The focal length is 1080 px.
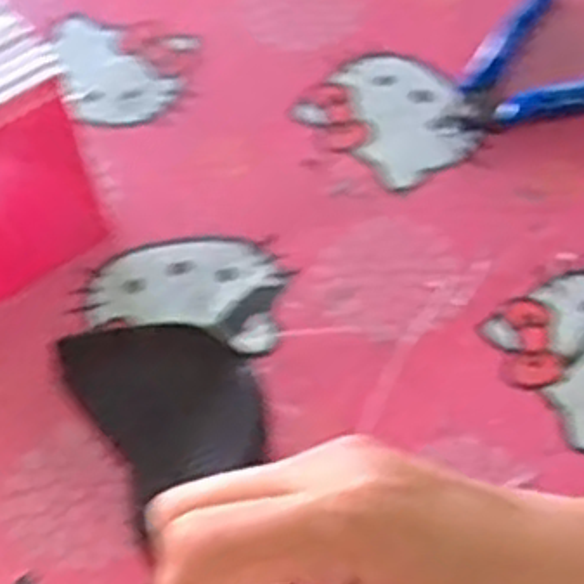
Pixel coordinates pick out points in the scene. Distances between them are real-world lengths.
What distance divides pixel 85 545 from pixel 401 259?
189 mm

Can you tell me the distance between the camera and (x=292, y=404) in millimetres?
444

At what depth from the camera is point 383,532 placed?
0.236 m

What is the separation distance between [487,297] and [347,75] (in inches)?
5.52

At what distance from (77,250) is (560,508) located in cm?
27.4

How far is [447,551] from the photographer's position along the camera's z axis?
239 mm

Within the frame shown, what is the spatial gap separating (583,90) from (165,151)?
0.652 feet

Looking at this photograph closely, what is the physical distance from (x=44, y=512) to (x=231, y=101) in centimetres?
23.0

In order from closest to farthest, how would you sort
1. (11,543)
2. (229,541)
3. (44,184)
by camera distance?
1. (229,541)
2. (11,543)
3. (44,184)

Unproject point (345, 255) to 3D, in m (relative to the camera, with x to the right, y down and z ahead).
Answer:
(0.023, -0.015, 0.488)

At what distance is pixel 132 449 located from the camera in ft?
1.382

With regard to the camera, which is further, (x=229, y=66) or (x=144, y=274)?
(x=229, y=66)

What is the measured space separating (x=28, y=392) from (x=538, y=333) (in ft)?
0.705

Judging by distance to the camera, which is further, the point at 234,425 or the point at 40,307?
the point at 40,307

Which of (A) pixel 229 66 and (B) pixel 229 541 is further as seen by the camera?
(A) pixel 229 66

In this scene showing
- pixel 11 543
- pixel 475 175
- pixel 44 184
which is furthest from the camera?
pixel 475 175

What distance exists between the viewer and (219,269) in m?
0.480

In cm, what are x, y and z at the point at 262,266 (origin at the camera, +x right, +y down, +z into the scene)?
(-1.3, -1.1, 48.5)

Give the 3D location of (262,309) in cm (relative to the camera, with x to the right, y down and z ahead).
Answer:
(-1.3, 0.8, 47.1)

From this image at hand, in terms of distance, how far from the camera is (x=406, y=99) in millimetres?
542

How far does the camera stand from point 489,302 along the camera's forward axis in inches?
18.87

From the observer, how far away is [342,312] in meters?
0.469

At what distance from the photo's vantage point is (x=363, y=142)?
0.528m
